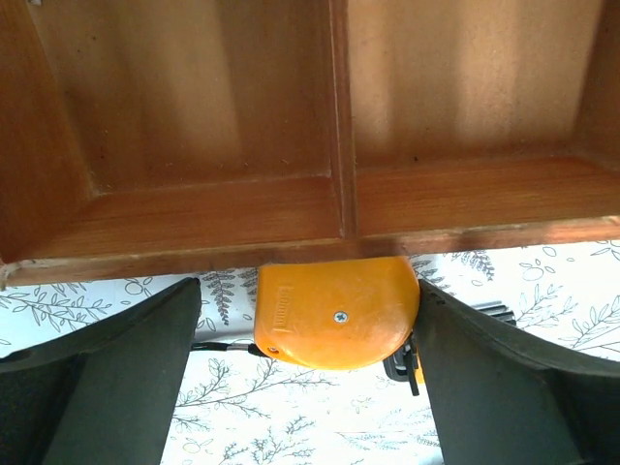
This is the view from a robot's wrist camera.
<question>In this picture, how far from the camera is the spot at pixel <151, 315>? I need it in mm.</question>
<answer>103 mm</answer>
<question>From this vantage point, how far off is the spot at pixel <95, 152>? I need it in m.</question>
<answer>0.120 m</answer>
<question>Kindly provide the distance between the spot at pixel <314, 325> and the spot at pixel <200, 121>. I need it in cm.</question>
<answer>7.5 cm</answer>
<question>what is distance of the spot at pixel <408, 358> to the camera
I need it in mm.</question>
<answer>161 mm</answer>
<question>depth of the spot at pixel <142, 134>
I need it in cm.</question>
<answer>11.8 cm</answer>
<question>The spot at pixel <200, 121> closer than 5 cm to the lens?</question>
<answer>nope</answer>
